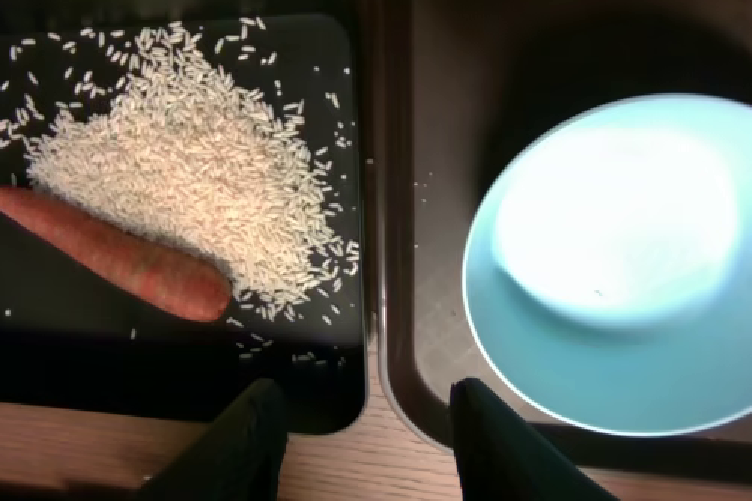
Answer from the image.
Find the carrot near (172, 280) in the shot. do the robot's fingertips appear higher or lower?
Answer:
Lower
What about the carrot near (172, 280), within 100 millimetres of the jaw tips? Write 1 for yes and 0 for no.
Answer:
0
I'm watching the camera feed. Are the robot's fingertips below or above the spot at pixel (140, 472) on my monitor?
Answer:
Above
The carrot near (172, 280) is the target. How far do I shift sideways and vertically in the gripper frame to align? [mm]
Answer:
Left by 85 millimetres and down by 45 millimetres
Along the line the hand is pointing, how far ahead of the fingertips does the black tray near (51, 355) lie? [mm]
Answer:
146 millimetres
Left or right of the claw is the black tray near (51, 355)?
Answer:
Left
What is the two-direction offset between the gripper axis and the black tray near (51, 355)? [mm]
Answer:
Left by 177 millimetres and down by 114 millimetres
